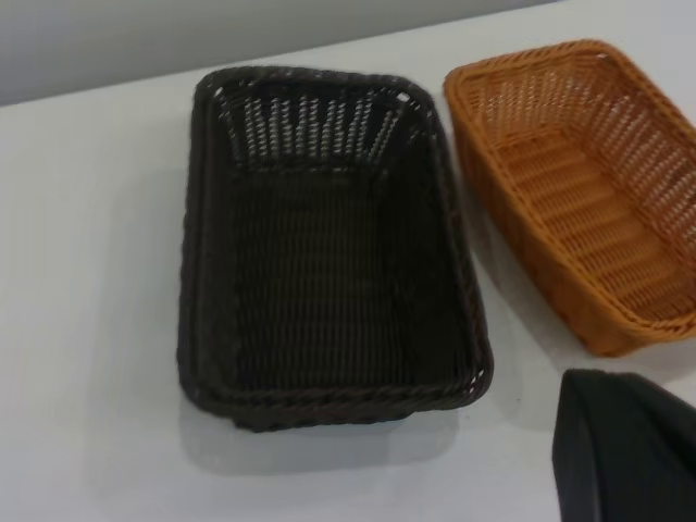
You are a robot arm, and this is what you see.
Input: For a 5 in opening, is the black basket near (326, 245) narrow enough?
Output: no
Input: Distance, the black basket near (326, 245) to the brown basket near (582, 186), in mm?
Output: They're about 266 mm apart.
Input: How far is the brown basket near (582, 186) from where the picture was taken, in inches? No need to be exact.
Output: I'd estimate 26 in.
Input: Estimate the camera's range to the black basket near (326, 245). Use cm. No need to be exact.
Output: The camera is 58 cm from the black basket near (326, 245).
